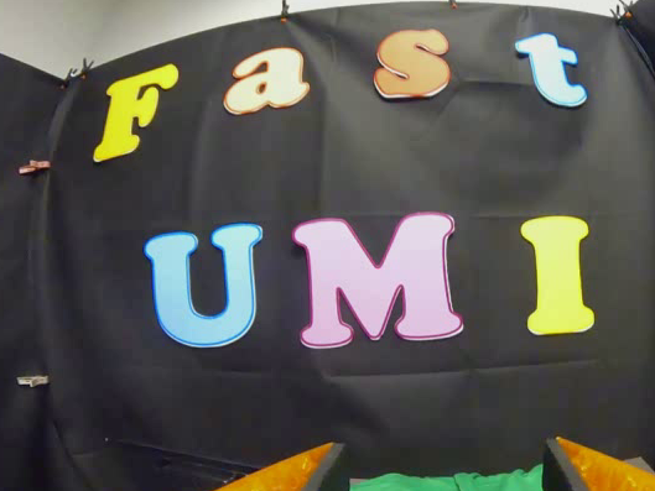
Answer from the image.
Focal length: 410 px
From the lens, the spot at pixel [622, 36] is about 80 cm away.
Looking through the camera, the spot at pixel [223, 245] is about 95 cm away.
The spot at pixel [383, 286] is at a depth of 86 cm.
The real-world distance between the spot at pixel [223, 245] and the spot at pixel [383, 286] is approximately 39 cm.
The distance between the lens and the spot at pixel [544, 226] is 81 cm.
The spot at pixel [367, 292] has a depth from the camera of 87 cm.
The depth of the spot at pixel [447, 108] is 91 cm.
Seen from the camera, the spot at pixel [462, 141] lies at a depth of 88 cm.
